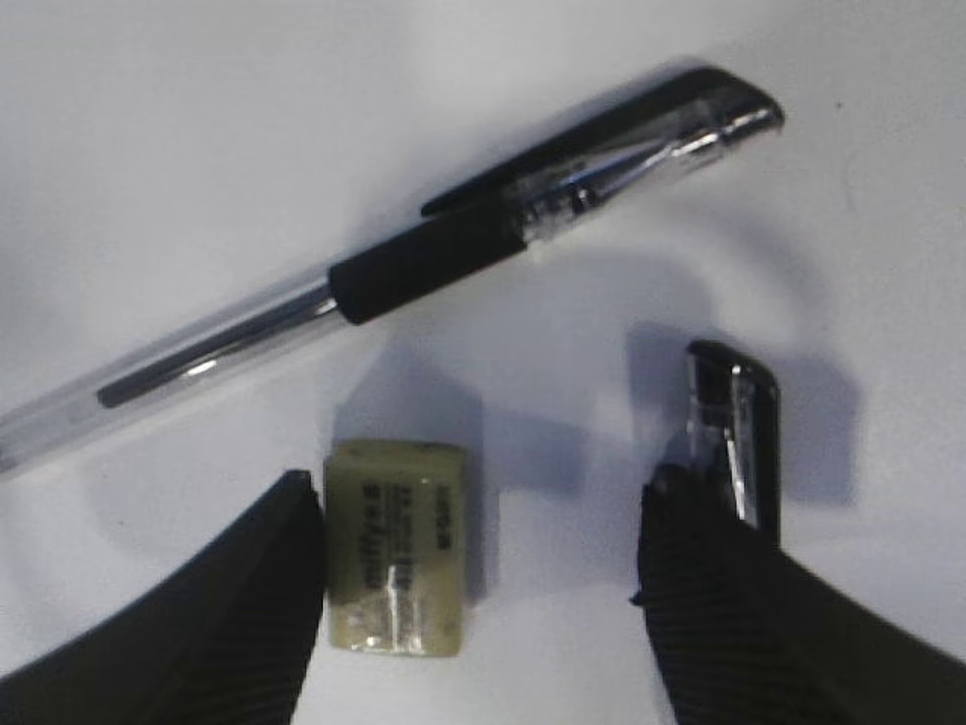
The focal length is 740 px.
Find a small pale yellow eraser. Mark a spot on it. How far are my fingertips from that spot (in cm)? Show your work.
Where the fingertips would meet: at (478, 489), depth ≈ 12.1 cm
Small pale yellow eraser: at (400, 549), depth ≈ 11.7 cm
Ahead = object depth - fingertip depth = 11.7 - 12.1 = -0.4 cm
Right of the fingertips ≈ -1.2 cm
Down from the fingertips ≈ 0.8 cm
Total distance = √(ahead² + right² + down²) = √((-0.4)² + (-1.2)² + 0.8²) = 1.5 cm
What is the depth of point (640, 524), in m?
0.12
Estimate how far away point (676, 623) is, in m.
0.10
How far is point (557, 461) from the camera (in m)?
0.12
